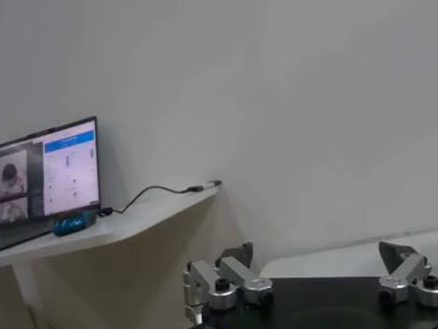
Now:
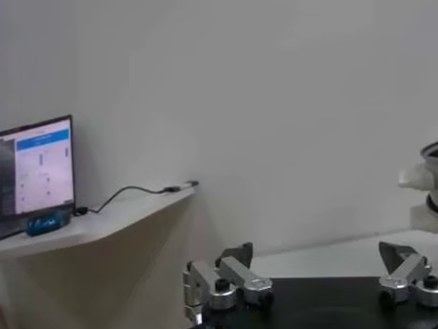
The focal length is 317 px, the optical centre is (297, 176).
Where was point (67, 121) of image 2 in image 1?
[92, 123]
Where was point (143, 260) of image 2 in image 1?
[168, 261]
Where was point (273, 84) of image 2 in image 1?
[296, 78]
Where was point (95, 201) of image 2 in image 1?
[119, 201]
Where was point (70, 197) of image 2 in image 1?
[95, 198]
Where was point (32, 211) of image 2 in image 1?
[59, 212]
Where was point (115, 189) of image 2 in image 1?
[139, 189]
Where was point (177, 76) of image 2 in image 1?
[198, 73]
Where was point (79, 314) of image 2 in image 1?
[106, 314]
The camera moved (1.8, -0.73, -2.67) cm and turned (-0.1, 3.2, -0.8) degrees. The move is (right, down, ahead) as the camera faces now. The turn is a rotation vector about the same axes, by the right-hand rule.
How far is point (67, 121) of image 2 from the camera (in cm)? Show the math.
In image 1: (92, 123)
Lens distortion: small
Corrected for the turn = (92, 123) rotated by (0.1, -3.2, 0.8) degrees = (67, 117)
Disparity in y = 117 − 121 = -4 px, too small to triangulate
Depth ≈ 80.0 cm
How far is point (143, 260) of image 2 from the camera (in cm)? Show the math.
In image 1: (168, 261)
Lens distortion: small
Corrected for the turn = (168, 261) rotated by (0.1, -3.2, 0.8) degrees = (146, 261)
Disparity in x = 146 − 143 = 3 px, too small to triangulate
Depth ≈ 86.5 cm
